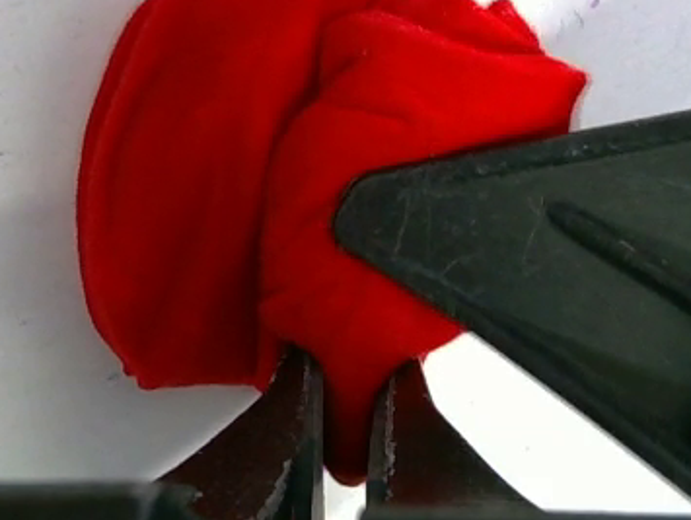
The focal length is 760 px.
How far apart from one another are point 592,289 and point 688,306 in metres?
0.014

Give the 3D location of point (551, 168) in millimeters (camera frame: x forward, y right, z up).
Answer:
(116, 32, 14)

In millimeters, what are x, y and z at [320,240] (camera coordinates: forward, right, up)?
(126, -4, 3)

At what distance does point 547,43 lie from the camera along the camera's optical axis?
0.581 feet

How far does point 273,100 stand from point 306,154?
11mm

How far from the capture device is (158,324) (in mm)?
132

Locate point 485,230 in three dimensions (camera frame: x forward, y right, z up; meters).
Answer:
(0.119, 0.022, 0.005)

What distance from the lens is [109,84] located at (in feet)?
0.390

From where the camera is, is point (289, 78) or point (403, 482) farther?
point (289, 78)

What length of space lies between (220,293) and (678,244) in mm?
75

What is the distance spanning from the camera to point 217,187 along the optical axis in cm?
12.8

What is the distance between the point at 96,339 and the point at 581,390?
81 millimetres

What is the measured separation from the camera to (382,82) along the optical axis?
0.121m

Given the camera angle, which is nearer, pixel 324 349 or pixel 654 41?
pixel 324 349

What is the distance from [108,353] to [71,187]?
0.031 metres

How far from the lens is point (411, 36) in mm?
122

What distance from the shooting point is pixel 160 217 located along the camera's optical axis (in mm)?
127

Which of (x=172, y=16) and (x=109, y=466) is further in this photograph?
(x=109, y=466)

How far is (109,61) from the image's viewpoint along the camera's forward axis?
119mm

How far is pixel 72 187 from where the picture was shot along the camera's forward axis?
122mm

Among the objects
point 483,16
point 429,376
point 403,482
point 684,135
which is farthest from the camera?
point 429,376

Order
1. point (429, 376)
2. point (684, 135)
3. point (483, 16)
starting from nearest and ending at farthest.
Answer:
point (684, 135)
point (483, 16)
point (429, 376)

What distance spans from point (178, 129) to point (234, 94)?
0.035 ft
